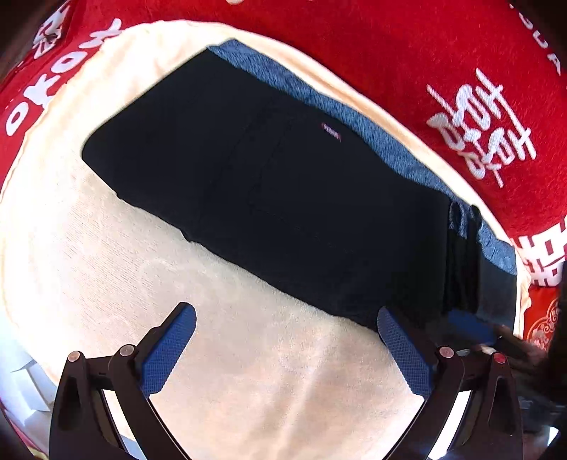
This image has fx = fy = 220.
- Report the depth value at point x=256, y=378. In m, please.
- About 0.150 metres.
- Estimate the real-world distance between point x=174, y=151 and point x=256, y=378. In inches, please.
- I'd say 7.3 inches.
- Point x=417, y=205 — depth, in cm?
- I'd estimate 20.1 centimetres.
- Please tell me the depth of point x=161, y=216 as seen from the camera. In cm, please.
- Depth: 13.2 centimetres.
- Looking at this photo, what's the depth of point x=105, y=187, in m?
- Close to 0.133 metres.
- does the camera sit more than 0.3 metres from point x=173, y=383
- no
